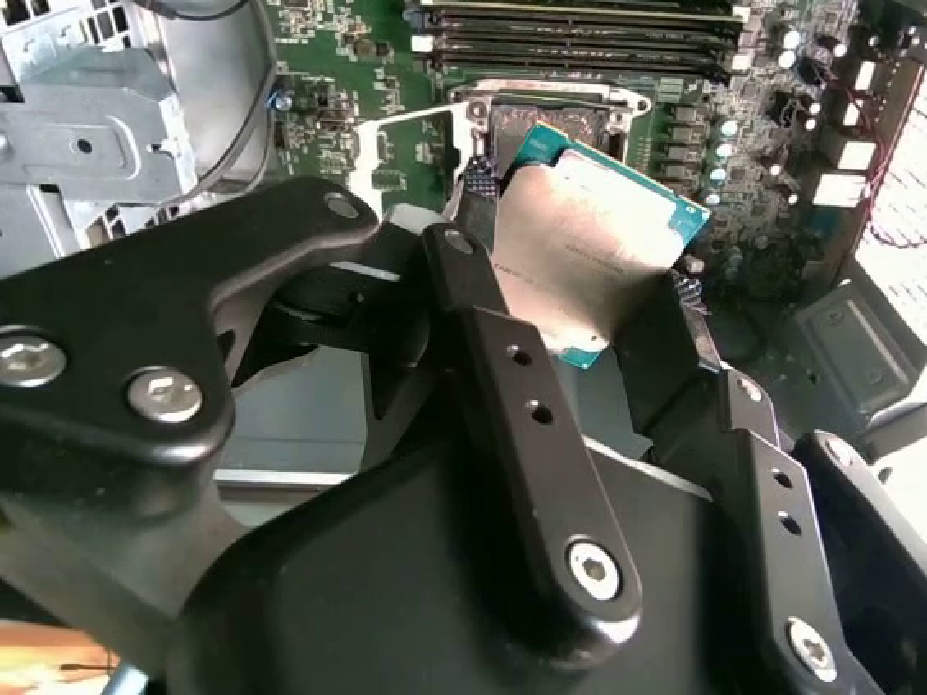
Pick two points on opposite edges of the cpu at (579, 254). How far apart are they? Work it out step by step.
Real span ≈ 4.0 cm
Edges: (495, 209), (646, 290)
Span in pixels = sqrt((646 - 495)^2 + (290 - 209)^2) = 171 px
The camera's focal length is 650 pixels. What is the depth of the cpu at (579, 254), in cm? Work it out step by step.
Depth = focal length * real span / span in pixels = 650 * 4.0 / 171 = 15.2 cm
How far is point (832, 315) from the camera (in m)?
0.330
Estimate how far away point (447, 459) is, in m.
0.075
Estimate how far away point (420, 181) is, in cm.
35.4
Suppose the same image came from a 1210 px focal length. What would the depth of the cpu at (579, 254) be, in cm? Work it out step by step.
Depth = focal length * real span / span in pixels = 1210 * 4.0 / 171 = 28.3 cm
